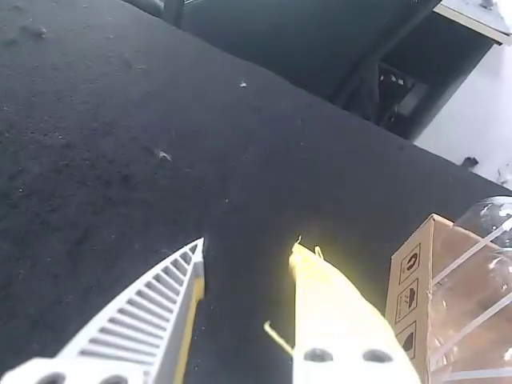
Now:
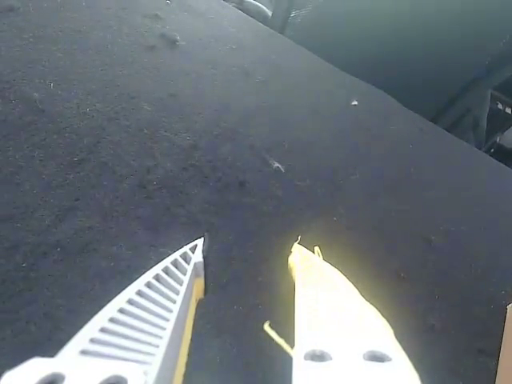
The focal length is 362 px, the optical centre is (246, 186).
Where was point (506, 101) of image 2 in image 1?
[398, 73]
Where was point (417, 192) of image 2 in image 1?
[305, 164]
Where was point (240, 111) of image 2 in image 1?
[120, 103]
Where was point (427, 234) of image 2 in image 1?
[316, 203]
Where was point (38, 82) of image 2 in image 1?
out of view
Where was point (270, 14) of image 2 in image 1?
[161, 4]
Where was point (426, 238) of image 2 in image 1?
[315, 207]
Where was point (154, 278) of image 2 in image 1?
on the gripper
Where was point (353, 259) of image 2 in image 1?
[245, 237]
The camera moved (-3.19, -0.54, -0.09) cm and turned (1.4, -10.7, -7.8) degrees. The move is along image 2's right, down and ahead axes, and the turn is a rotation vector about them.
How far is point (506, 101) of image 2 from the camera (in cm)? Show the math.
Same point in image 1: (398, 73)
Lens distortion: small
Without the rotation = (398, 73) rotated by (-1.4, 10.7, 7.8) degrees = (499, 100)
Disparity in x = 499 - 506 = -7 px, too small to triangulate
Depth by eye ≈ 119.3 cm
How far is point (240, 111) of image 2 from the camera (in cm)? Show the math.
Same point in image 1: (120, 103)
Lens distortion: small
Without the rotation = (120, 103) rotated by (-1.4, 10.7, 7.8) degrees = (203, 104)
Disparity in x = 203 - 240 = -37 px
Pixels from centre = 203 - 246 = -43 px
Depth = (focal length · move right - pixels from centre · move ahead) / disparity = (362 · (-3.19) - (-43) · (-0.09)) / (-37) = (-1154.78 - 3.87) / (-37) = -1158.65 / (-37) = 31.3 cm
